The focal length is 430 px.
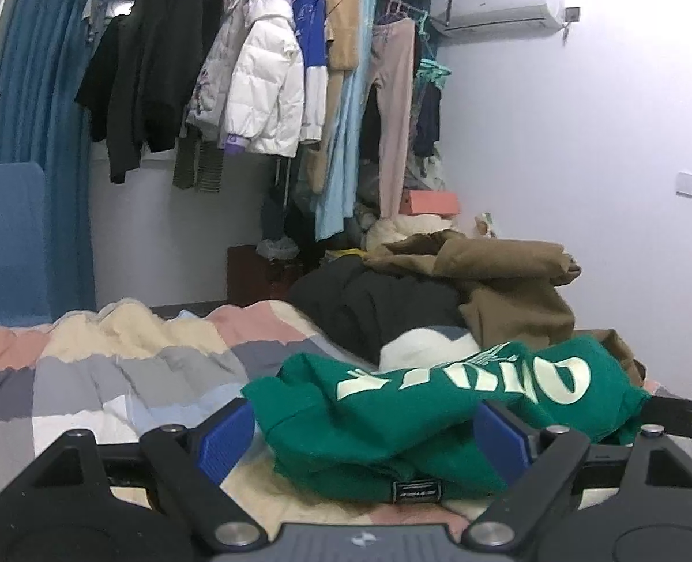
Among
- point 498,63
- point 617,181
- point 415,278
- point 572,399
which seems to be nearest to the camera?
point 572,399

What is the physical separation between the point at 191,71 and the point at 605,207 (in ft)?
6.475

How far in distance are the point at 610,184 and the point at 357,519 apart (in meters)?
2.039

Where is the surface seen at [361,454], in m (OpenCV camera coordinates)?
(0.017, 0.192, 0.451)

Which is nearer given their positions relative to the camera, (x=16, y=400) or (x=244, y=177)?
(x=16, y=400)

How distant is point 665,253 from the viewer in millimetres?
1592

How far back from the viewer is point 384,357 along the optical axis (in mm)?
774

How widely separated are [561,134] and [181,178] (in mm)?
2213

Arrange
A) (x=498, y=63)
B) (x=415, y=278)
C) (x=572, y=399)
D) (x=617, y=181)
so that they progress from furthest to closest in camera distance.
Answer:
(x=498, y=63) → (x=617, y=181) → (x=415, y=278) → (x=572, y=399)

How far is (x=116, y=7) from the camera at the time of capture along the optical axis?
6.063 ft

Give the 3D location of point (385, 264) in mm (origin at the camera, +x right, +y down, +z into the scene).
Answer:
(93, -40, 1012)

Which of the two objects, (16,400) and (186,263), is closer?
(16,400)

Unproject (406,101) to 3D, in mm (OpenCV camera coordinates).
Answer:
(306, -932, 2070)

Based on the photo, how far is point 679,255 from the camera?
5.026 ft

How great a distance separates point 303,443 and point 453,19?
2900 millimetres

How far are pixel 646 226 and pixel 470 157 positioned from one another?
1.202 m

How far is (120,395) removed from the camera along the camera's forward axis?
0.666m

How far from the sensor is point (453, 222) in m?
2.611

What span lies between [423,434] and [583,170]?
2.017 meters

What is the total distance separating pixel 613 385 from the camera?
0.495 metres

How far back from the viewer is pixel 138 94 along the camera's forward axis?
1.407m

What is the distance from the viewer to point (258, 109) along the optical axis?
5.307 feet

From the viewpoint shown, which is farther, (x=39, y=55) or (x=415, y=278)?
(x=39, y=55)
